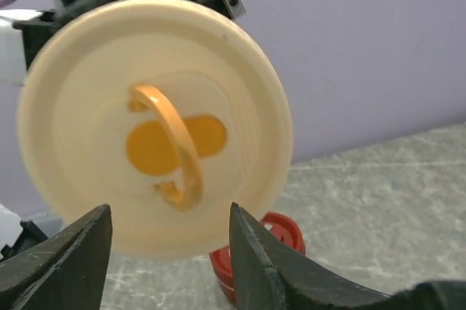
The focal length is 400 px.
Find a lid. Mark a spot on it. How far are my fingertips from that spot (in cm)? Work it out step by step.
Where the fingertips would meet: pixel (167, 215), depth ≈ 14.9 cm
Lid: pixel (156, 117), depth ≈ 15.8 cm
Ahead = object depth − fingertip depth = 15.8 − 14.9 = 0.9 cm
Right of the fingertips ≈ -0.5 cm
Down from the fingertips ≈ -3.8 cm
Distance = √(ahead² + right² + down²) = √(0.9² + (-0.5)² + (-3.8)²) = 3.9 cm
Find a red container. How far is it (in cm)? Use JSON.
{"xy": [285, 229], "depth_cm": 49.2}
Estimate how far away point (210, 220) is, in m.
0.182
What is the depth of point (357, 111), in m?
0.705
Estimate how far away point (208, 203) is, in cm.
17.7
